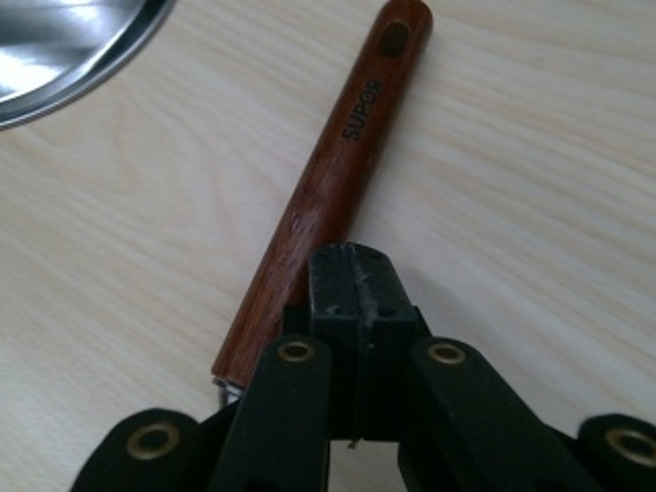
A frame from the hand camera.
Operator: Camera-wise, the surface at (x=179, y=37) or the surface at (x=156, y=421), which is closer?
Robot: the surface at (x=156, y=421)
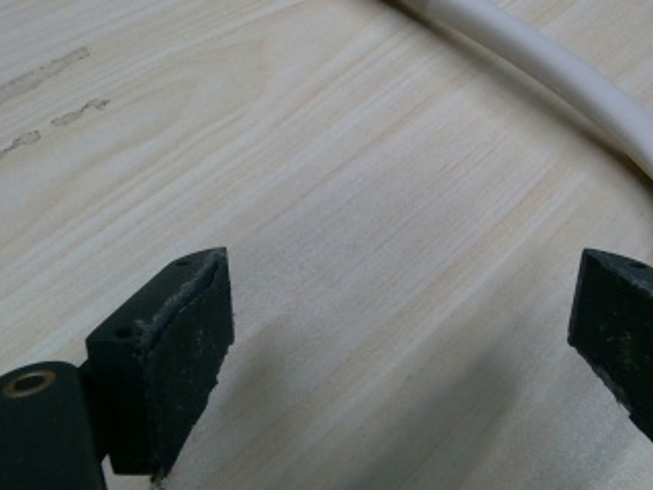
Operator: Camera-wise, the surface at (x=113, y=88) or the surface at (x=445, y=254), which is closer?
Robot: the surface at (x=445, y=254)
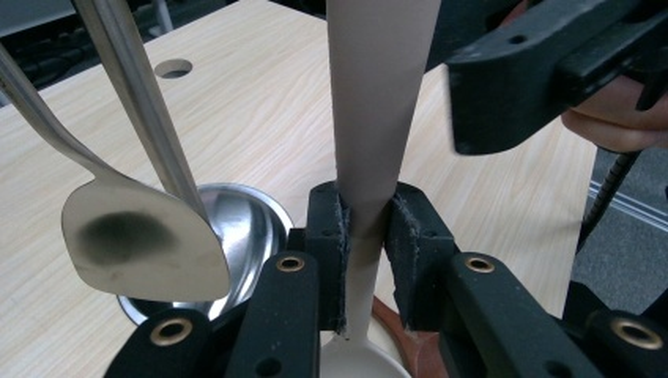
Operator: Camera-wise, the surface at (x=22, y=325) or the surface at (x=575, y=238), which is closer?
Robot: the surface at (x=22, y=325)
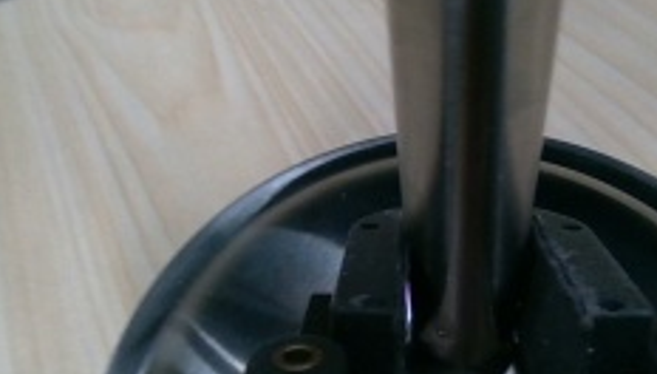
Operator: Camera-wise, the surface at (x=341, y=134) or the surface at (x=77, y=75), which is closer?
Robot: the surface at (x=341, y=134)
